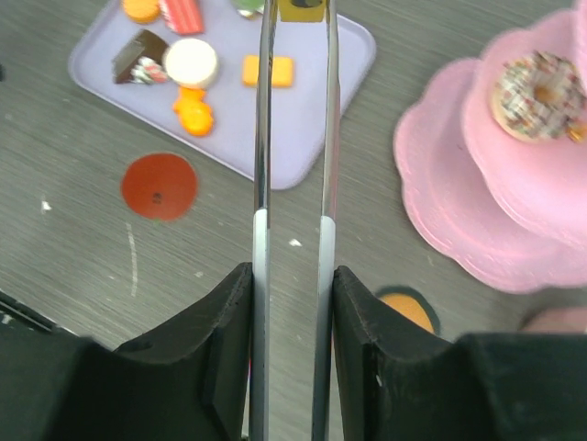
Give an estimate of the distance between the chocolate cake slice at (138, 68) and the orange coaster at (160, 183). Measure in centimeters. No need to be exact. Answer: 13 centimeters
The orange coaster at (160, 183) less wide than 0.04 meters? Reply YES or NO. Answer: NO
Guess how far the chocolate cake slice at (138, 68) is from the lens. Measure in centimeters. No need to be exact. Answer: 43 centimeters
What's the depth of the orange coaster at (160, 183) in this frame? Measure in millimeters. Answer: 437 millimeters
